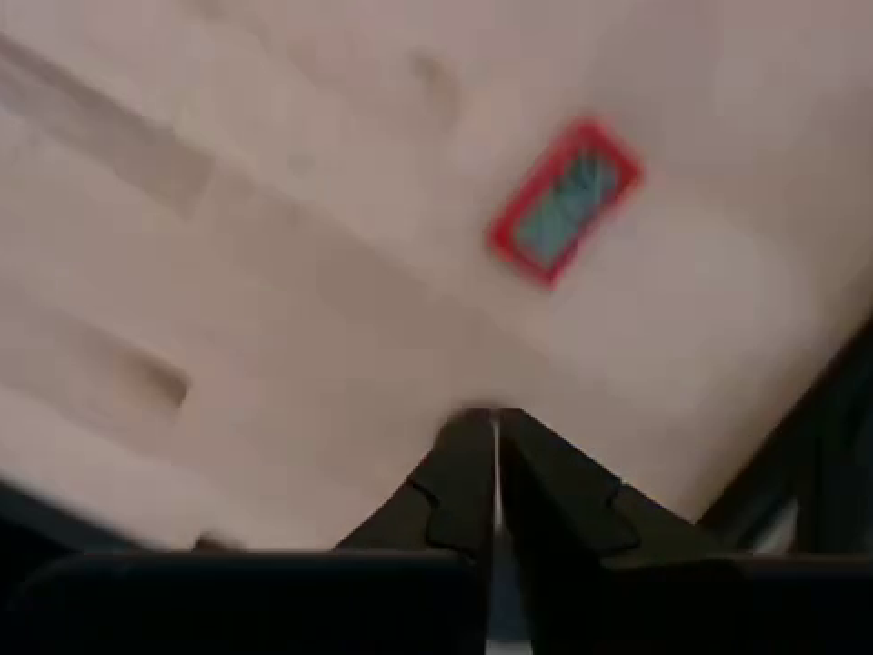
- object width the red-framed block near x=566, y=202: 3 centimetres
- the red-framed block near x=566, y=202 z-depth: 23 centimetres
- longest extent of the red-framed block near x=566, y=202: 6 centimetres
